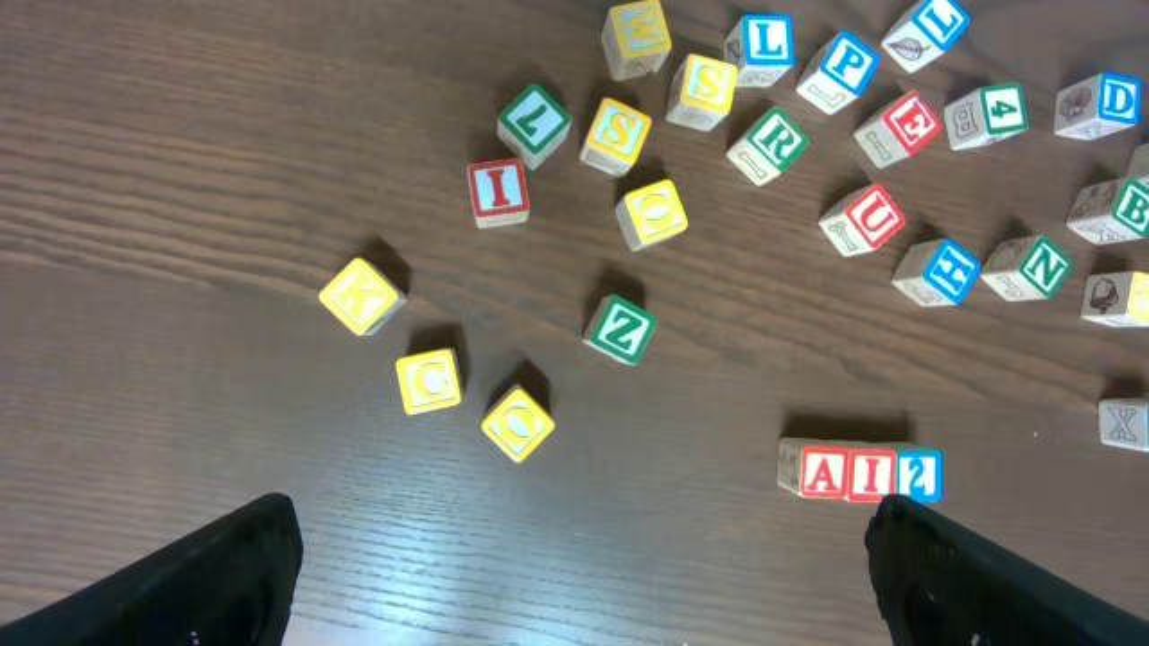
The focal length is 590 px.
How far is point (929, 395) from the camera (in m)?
0.38
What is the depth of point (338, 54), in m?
0.34
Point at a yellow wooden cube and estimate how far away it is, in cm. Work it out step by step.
Pixel: (516, 424)
Edges: (497, 403), (537, 444)
Size in pixels = √((537 - 497)² + (444 - 403)²) = 57 px
Physical size ≈ 3.1 cm
Depth = focal length × physical size / size in pixels = 590 × 3.1 / 57 = 32.1 cm
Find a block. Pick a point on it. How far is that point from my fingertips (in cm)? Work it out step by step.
Where the fingertips would meet: at (573, 529), depth ≈ 9.5 cm
Block: at (361, 296), depth ≈ 30.4 cm
Ahead = object depth - fingertip depth = 30.4 - 9.5 = 20.9 cm
Right of the fingertips ≈ -11.2 cm
Down from the fingertips ≈ -4.7 cm
Straight-line distance = √(ahead² + right² + down²) = √(20.9² + (-11.2)² + (-4.7)²) = 24.2 cm
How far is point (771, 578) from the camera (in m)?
0.36
